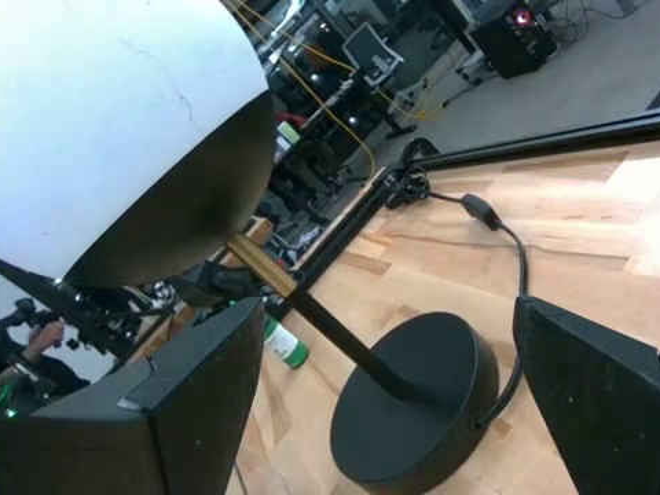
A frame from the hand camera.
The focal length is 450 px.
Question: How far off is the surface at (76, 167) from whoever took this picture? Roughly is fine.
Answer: Around 22 centimetres.

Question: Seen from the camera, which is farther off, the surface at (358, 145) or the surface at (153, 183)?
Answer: Farther: the surface at (358, 145)

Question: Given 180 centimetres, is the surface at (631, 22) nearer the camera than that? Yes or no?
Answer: no

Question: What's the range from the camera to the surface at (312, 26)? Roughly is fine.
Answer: Somewhere near 419 centimetres.

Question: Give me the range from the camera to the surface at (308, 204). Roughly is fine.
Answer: 430 centimetres, roughly.

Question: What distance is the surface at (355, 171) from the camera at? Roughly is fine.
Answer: 476 centimetres.

